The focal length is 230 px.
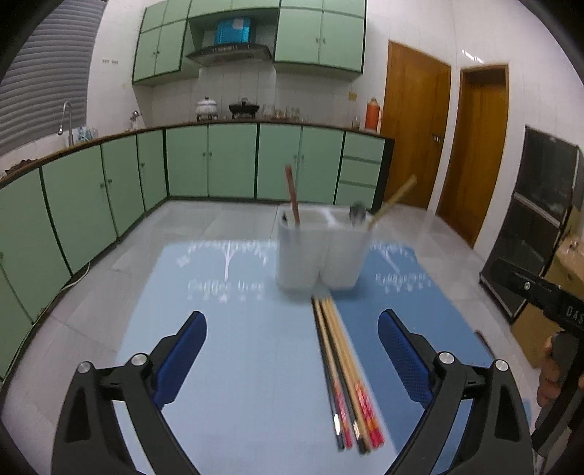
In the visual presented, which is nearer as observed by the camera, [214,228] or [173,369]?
[173,369]

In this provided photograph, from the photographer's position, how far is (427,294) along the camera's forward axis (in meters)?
0.379

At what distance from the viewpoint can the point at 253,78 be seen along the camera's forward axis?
1845mm

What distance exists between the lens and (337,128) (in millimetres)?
1671

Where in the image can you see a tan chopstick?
[394,199]

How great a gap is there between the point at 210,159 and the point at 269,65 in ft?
4.037

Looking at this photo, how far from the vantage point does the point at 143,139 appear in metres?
1.394

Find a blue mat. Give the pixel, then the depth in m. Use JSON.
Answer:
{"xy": [233, 351], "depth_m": 0.258}

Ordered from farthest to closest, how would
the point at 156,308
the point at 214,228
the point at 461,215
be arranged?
1. the point at 461,215
2. the point at 214,228
3. the point at 156,308

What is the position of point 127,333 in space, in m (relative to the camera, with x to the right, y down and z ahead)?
(-0.240, 0.123, 0.244)

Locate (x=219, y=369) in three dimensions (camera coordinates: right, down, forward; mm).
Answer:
(-88, 146, 232)

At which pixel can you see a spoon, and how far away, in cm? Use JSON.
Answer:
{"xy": [356, 213], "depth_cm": 36.4}

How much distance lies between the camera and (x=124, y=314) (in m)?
0.818

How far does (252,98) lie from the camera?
6.463ft

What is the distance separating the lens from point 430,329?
0.997 feet

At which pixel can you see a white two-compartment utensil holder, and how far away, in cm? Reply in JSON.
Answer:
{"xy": [319, 250], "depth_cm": 32.8}

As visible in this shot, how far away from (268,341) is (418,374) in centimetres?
24.2

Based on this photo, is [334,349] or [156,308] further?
[156,308]

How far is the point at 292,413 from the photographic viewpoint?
19.5 cm

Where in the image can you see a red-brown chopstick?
(292, 199)

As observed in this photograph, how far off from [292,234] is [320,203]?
1805 millimetres

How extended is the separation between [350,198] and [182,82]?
2321 millimetres
